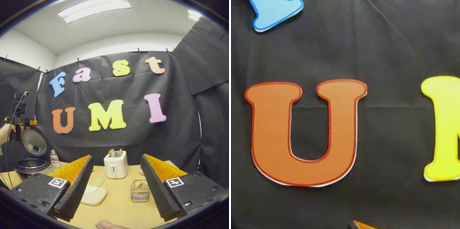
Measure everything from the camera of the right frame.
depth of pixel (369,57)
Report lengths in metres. 0.661 metres
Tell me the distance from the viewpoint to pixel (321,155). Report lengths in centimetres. 61.7 centimetres
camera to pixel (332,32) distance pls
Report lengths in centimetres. 67.8 centimetres
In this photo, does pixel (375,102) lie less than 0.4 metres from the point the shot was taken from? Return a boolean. false
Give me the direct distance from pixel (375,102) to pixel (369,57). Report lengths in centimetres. 14.3 centimetres
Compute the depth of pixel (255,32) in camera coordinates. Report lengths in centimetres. 68.4 centimetres
